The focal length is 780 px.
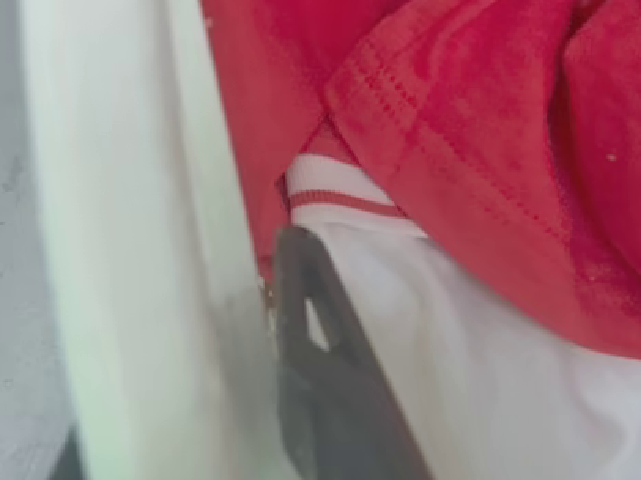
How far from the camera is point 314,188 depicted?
0.21 m

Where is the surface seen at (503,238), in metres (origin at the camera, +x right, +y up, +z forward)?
(0.048, 0.001, 0.210)

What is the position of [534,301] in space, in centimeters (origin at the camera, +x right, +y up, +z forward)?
(5.6, -1.5, 21.1)

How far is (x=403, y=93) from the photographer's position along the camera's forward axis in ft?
0.68

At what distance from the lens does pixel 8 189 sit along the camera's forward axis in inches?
15.66

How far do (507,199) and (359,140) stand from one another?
0.04 metres

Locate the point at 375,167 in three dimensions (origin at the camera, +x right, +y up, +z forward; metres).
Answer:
(0.015, 0.021, 0.214)

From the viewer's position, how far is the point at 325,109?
0.22m

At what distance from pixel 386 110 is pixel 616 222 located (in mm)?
65

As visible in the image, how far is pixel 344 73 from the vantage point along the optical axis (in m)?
0.21

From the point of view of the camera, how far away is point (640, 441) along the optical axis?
0.22 meters

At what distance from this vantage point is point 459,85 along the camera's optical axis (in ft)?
0.69

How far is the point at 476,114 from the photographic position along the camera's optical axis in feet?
0.69

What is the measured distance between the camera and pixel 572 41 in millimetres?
203
